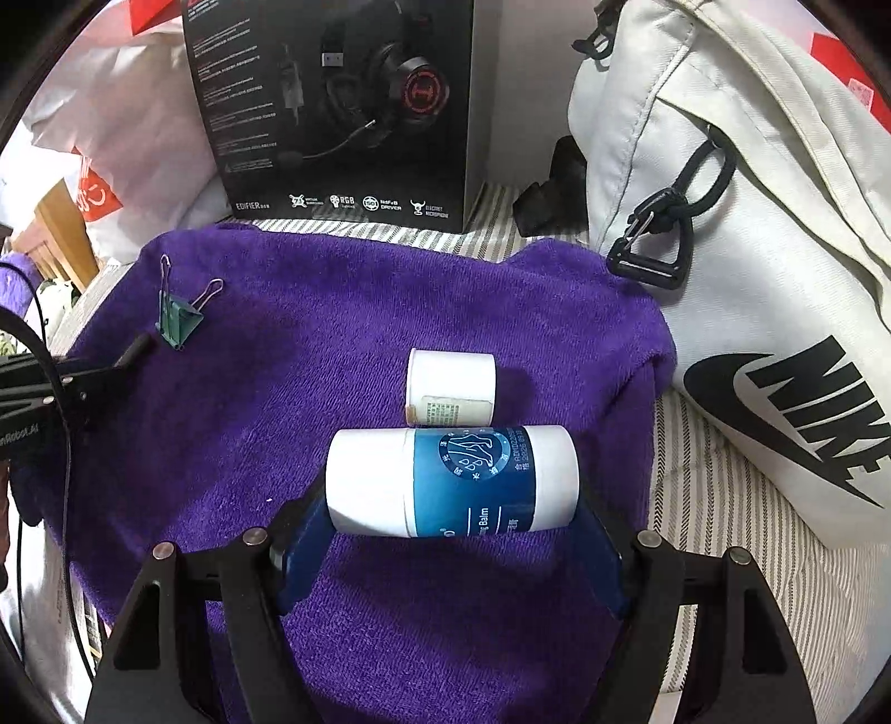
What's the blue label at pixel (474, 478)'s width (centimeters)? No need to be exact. ~3 cm
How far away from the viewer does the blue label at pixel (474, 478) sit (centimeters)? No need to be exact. ~9 cm
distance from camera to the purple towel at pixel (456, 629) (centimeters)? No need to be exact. ~10 cm
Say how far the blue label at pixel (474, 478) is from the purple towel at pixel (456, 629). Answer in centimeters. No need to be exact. ~6 cm
